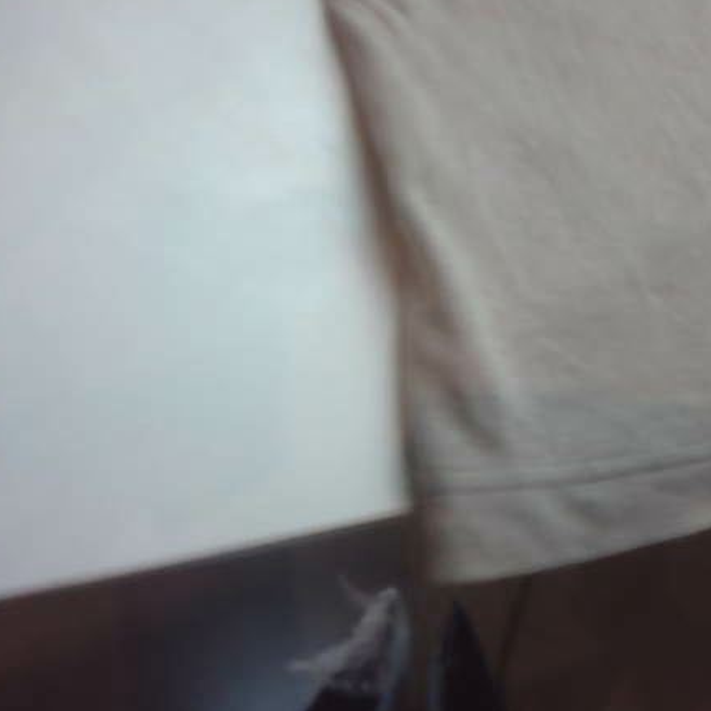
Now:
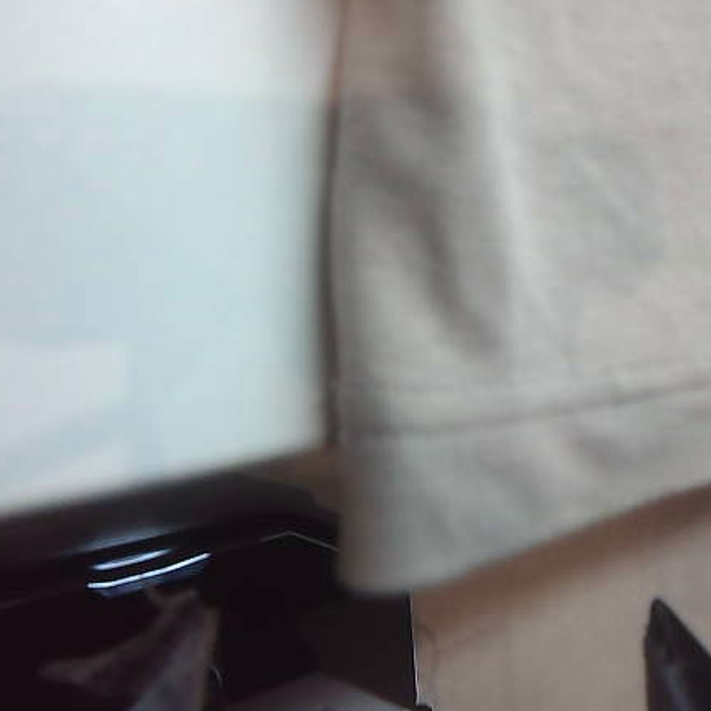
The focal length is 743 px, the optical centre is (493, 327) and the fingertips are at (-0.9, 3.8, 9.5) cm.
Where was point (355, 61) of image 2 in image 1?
[408, 316]
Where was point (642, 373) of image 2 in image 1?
[611, 460]
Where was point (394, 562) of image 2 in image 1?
[455, 565]
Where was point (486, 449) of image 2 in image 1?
[504, 503]
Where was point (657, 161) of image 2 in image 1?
[597, 335]
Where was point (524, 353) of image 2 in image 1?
[521, 450]
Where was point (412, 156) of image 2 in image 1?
[440, 353]
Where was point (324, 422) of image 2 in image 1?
[413, 498]
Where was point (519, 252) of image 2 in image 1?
[508, 393]
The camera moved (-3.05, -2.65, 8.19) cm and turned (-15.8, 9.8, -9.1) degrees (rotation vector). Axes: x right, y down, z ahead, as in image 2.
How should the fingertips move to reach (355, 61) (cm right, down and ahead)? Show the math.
Same point in image 1: (408, 316)
Lens distortion: small
With the camera's turn undone = (408, 316) rotated by (15.8, -9.8, 9.1) degrees = (288, 75)
Parallax in x = 288 - 355 = -67 px
Pixels from centre = 288 - 493 = -205 px
Depth = (focal length * move right - pixels from centre * move ahead) / parallax = (743 * (-3.05) - (-205) * 8.19) / (-67) = (-2266.15 - (-1678.95)) / (-67) = -587.2 / (-67) = 8.8 cm
Right of the camera = (x - centre x) * depth / focal length = (355 - 493) * 8.8 / 743 = -1.6 cm
Down from the camera = (y - centre y) * depth / focal length = (61 - 327) * 8.8 / 743 = -3.2 cm
From the fingertips = (right, down, depth) - fingertips = (-1.6, -3.2, 8.8) - (-0.9, 3.8, 9.5) = (-0.7, -7.0, -0.7) cm
Between the fingers? no
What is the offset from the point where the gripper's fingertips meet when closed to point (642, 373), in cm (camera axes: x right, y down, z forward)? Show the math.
Same point in image 1: (611, 460)
Lens distortion: small
With the camera's turn undone = (611, 460) rotated by (15.8, -9.8, 9.1) degrees = (476, 260)
Parallax in x = 476 - 642 = -166 px
Pixels from centre = 476 - 493 = -17 px
Depth = (focal length * move right - pixels from centre * move ahead) / parallax = (743 * (-3.05) - (-17) * 8.19) / (-166) = (-2266.15 - (-139.23)) / (-166) = -2126.92 / (-166) = 12.8 cm
Right of the camera = (x - centre x) * depth / focal length = (642 - 493) * 12.8 / 743 = 2.6 cm
Down from the camera = (y - centre y) * depth / focal length = (373 - 327) * 12.8 / 743 = 0.8 cm
From the fingertips = (right, down, depth) - fingertips = (2.6, 0.8, 12.8) - (-0.9, 3.8, 9.5) = (3.5, -3.0, 3.3) cm
Between the fingers? no
